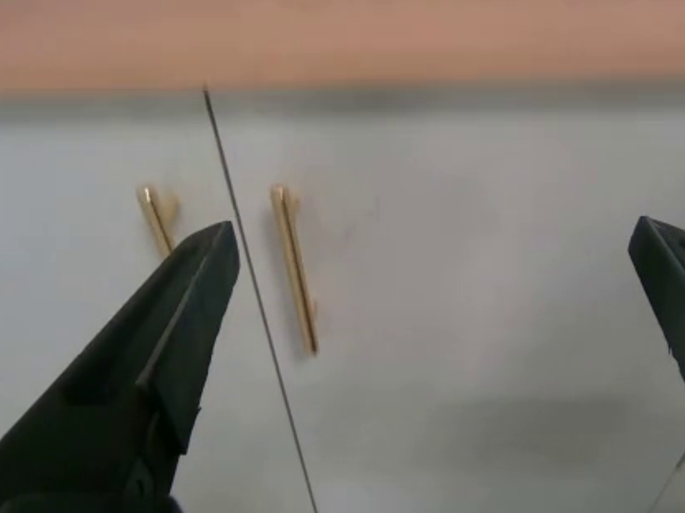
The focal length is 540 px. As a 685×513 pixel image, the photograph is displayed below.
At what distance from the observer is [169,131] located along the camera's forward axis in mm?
327

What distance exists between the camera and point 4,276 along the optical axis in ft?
1.440

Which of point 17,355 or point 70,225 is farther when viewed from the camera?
point 17,355

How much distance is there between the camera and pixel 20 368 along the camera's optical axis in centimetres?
54.0

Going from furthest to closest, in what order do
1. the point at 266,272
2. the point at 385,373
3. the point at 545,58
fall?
the point at 385,373, the point at 266,272, the point at 545,58

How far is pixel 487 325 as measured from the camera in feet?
1.485

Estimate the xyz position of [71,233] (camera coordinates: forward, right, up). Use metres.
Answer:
(0.398, -0.189, 0.016)

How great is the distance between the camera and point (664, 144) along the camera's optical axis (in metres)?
0.308

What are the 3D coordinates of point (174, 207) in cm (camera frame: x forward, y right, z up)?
(37.3, -11.2, 3.3)

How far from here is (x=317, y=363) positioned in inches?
20.09

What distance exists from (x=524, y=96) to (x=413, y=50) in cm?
7.0

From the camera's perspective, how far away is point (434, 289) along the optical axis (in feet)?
1.381

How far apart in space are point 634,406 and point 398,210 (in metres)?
0.382

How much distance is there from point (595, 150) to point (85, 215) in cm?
33.8

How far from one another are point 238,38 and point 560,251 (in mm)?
258

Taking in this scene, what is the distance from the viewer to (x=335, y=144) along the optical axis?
32.6 cm

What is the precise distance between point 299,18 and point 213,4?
0.041 metres

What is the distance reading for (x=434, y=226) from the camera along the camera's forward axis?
371 mm

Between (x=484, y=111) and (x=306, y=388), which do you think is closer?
(x=484, y=111)

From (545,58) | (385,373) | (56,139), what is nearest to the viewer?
(545,58)

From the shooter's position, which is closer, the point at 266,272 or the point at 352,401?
the point at 266,272

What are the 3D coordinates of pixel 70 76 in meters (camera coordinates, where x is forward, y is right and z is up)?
(0.302, -0.144, 0.096)

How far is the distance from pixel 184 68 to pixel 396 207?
0.499 ft
